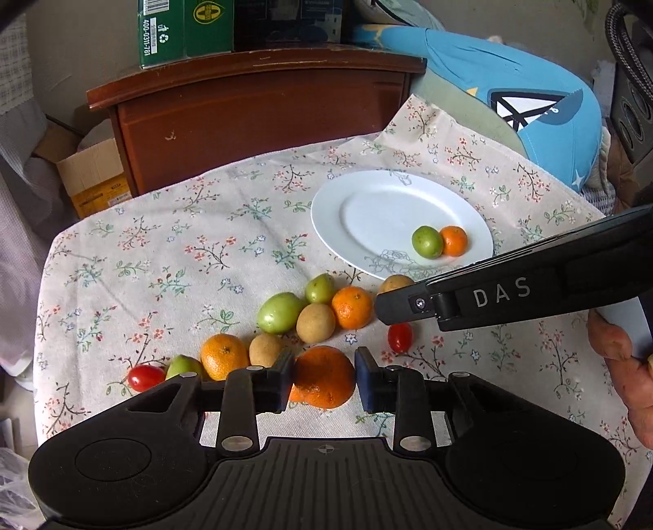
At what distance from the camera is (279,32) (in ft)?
1.476

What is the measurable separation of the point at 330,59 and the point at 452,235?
0.282m

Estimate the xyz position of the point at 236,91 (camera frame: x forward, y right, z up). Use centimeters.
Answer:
(32.0, -11.5, 24.2)

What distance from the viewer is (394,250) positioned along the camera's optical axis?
295 millimetres

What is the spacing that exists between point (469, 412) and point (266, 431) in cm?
14.6

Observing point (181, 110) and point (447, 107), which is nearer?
point (181, 110)

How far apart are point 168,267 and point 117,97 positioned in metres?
0.217

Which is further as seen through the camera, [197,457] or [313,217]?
[313,217]

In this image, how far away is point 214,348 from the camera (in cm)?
18.7

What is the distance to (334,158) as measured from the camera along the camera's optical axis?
42.7cm

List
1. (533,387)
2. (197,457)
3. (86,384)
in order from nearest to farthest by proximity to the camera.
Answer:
(197,457), (86,384), (533,387)

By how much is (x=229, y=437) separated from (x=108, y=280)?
0.903 feet

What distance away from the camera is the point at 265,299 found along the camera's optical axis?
0.822 feet

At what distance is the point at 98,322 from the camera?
8.48 inches

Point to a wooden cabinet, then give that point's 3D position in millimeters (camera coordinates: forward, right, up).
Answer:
(261, 118), at (368, -90, 223)

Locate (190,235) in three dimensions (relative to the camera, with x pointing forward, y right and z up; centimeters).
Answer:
(29.9, -14.6, 5.0)

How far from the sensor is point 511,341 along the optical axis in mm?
230

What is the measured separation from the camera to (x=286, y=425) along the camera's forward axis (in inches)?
7.12

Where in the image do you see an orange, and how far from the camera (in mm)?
(324,379), 137 mm
